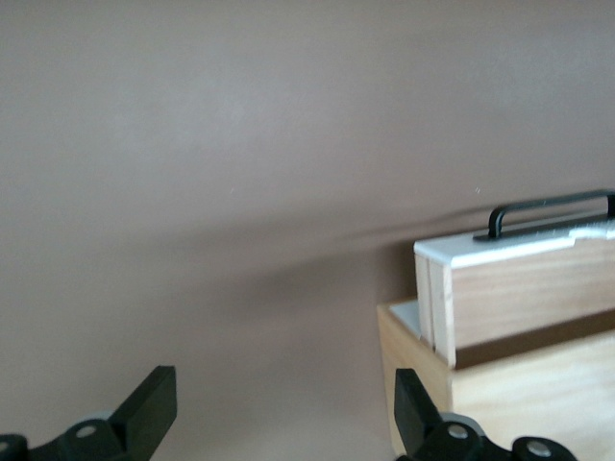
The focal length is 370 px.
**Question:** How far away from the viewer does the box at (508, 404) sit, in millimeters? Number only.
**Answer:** 385

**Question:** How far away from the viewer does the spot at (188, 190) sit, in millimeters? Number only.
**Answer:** 472

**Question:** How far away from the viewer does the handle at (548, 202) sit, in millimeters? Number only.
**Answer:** 417

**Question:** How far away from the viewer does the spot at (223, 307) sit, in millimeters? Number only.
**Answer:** 511

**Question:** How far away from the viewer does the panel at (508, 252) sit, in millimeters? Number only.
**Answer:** 380

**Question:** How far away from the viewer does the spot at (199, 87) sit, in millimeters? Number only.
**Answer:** 451

